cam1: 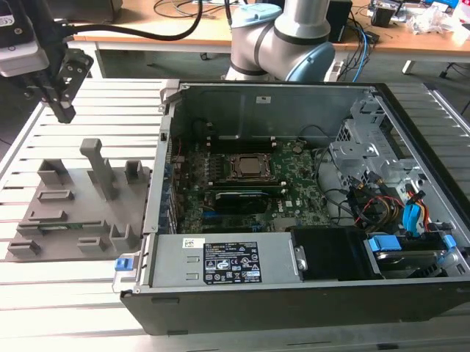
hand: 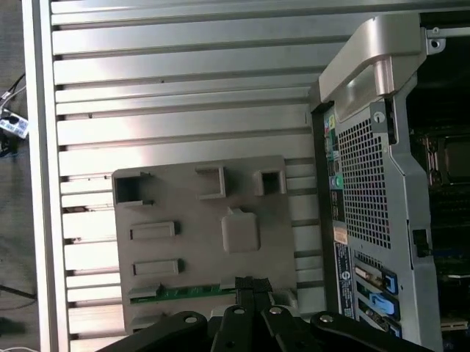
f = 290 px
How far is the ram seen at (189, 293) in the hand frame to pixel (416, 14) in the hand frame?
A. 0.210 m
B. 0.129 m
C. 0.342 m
C
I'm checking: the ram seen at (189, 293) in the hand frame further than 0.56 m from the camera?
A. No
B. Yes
A
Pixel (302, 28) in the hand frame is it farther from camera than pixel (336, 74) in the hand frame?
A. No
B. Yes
B
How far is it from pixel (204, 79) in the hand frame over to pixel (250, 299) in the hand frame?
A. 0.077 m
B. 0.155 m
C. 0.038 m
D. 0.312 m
D
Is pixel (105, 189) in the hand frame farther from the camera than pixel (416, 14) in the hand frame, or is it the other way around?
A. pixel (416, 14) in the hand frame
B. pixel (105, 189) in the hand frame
B
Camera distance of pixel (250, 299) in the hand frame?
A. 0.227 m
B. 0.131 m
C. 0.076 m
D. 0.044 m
B
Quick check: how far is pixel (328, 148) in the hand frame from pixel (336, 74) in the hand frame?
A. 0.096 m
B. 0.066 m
A
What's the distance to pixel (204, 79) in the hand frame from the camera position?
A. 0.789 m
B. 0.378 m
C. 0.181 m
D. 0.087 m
B
